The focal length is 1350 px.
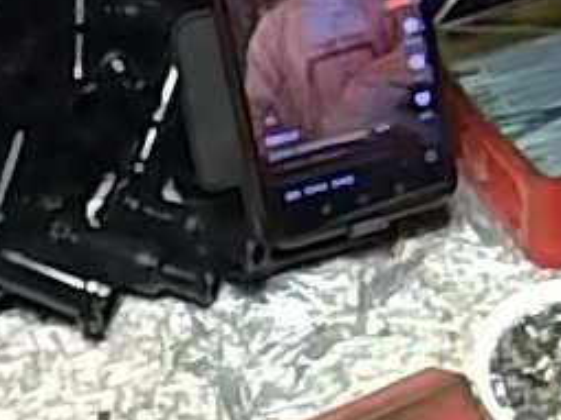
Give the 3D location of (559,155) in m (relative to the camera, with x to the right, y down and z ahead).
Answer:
(0.107, -0.021, 0.516)

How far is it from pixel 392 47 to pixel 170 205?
11.6cm

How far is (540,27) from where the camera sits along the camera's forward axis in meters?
0.577

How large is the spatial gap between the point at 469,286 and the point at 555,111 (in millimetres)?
83

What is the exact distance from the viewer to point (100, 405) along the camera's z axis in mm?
489

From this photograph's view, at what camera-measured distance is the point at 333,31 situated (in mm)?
488

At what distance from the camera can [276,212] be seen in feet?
1.657

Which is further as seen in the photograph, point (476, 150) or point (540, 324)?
point (476, 150)

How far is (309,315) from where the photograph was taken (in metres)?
0.509

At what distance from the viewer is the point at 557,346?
0.470 meters

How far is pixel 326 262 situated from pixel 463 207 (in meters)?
0.060

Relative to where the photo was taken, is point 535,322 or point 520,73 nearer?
point 535,322

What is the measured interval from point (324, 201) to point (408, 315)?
0.173 feet

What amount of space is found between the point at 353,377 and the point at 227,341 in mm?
49

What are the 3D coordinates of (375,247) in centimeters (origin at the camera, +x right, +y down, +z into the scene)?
(3.7, 1.5, 53.1)

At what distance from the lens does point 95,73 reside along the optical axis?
0.541 metres

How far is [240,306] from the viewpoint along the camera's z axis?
51.5 cm

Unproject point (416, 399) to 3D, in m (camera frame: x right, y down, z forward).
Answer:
(0.045, 0.062, 0.450)

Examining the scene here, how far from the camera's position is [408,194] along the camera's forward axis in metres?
0.511

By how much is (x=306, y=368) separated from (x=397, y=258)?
0.203 feet

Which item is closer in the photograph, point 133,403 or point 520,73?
point 133,403
